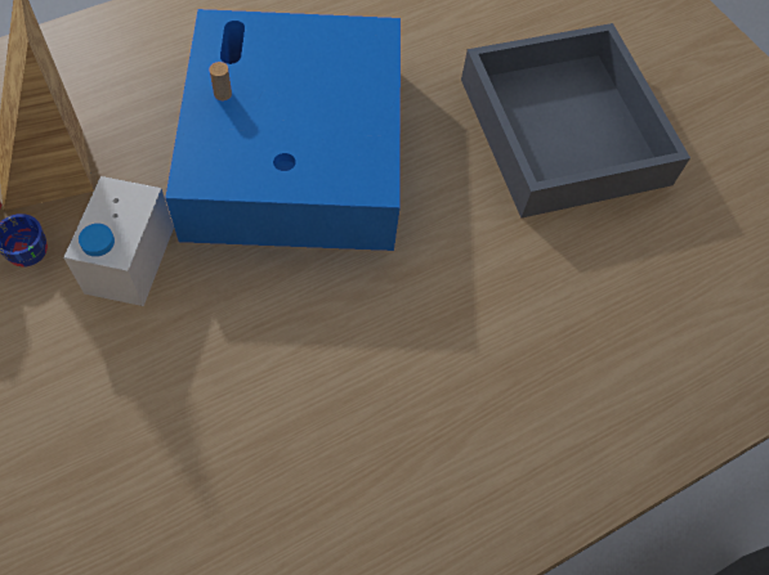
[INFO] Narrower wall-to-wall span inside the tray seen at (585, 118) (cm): 13.8
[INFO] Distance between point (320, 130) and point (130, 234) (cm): 18.3
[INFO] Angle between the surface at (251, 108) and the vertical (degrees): 90
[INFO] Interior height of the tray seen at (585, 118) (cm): 3.4
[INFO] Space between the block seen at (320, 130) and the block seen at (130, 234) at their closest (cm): 0.6
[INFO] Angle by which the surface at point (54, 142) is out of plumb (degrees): 0
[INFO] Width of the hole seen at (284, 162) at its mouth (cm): 1.9
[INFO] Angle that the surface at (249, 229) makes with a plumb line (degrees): 0
